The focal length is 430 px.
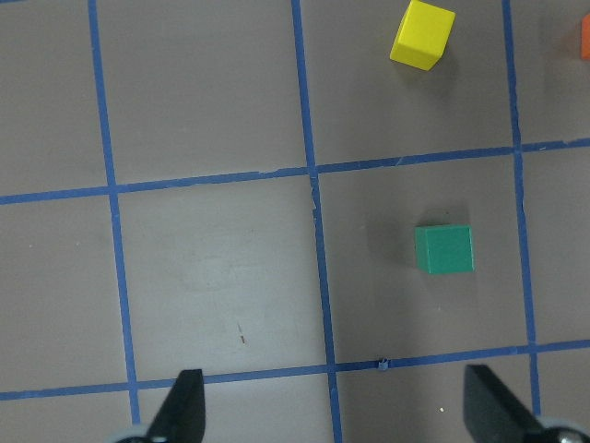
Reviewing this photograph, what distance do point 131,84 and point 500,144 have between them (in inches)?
17.26

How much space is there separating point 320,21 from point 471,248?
1.014 feet

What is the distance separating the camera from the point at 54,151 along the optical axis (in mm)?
507

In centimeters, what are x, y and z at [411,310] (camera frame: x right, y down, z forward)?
(13.6, 10.4, 50.8)

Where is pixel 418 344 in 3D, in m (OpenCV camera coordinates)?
(0.145, 0.145, 0.510)

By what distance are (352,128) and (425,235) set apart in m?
0.15

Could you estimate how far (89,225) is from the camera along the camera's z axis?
51.0 cm

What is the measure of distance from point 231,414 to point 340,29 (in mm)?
475

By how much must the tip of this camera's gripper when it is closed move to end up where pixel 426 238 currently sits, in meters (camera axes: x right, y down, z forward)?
(0.125, -0.041, 0.296)

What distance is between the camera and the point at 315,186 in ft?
1.66

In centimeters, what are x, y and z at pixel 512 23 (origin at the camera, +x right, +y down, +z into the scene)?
(24.9, -23.2, 49.5)

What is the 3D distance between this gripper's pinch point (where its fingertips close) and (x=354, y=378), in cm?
37.9

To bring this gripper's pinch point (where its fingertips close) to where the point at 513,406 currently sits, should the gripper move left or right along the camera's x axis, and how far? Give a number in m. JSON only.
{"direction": "right", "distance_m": 0.046}

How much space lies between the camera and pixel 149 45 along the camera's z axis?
0.50 meters

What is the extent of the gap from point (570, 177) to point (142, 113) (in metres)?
0.51

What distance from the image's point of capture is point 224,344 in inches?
20.20

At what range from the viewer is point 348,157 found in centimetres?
50.3

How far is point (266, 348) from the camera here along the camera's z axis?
1.681 ft

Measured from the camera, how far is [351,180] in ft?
1.65

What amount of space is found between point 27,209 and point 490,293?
1.840ft

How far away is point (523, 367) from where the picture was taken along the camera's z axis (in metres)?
0.51

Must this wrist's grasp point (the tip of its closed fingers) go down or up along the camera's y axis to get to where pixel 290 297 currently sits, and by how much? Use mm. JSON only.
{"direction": "down", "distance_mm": 31}
